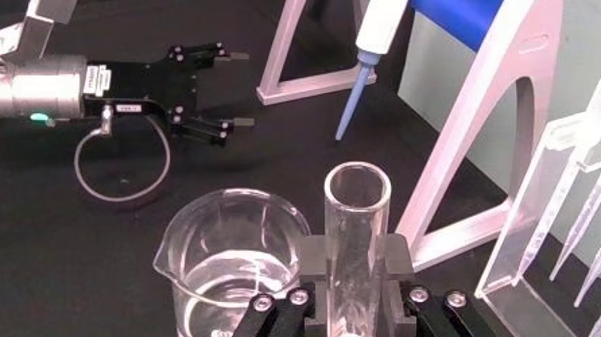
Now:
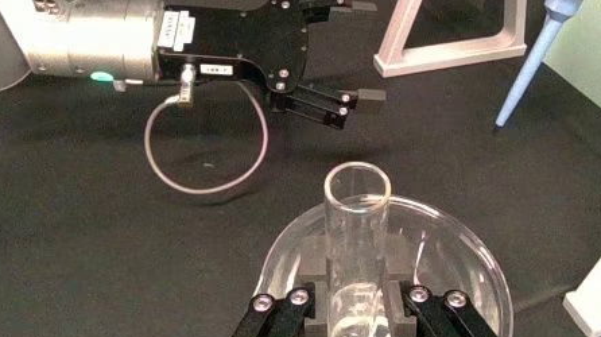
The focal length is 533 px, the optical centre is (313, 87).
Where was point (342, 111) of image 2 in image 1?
[223, 134]
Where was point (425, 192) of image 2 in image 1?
[291, 193]
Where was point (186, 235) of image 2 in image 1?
[109, 234]
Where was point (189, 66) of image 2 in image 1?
[108, 107]
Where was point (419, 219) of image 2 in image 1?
[261, 200]
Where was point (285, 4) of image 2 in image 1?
[179, 57]
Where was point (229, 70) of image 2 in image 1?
[138, 108]
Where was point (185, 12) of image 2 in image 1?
[103, 66]
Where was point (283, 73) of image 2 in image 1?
[179, 109]
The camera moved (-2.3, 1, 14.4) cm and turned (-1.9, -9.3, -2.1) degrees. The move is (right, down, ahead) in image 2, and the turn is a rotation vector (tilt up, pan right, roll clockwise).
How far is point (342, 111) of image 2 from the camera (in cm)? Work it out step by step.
Match in image 1: (223, 134)
Lens distortion: small
With the camera's turn undone = (223, 134) rotated by (1.9, 9.3, 2.1) degrees = (309, 114)
Disparity in x = 309 - 342 = -33 px
Pixels from centre = 309 - 313 = -4 px
Depth = (focal length * move right - pixels from centre * move ahead) / disparity = (533 * (-2.3) - (-4) * 14.4) / (-33) = (-1225.9 - (-57.6)) / (-33) = -1168.3 / (-33) = 35.4 cm
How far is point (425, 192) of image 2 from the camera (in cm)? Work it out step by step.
Match in image 1: (291, 193)
Lens distortion: small
With the camera's turn undone = (291, 193) rotated by (1.9, 9.3, 2.1) degrees = (374, 176)
Disparity in x = 374 - 425 = -51 px
Pixels from centre = 374 - 313 = 61 px
Depth = (focal length * move right - pixels from centre * move ahead) / disparity = (533 * (-2.3) - 61 * 14.4) / (-51) = (-1225.9 - 878.4) / (-51) = -2104.3 / (-51) = 41.3 cm
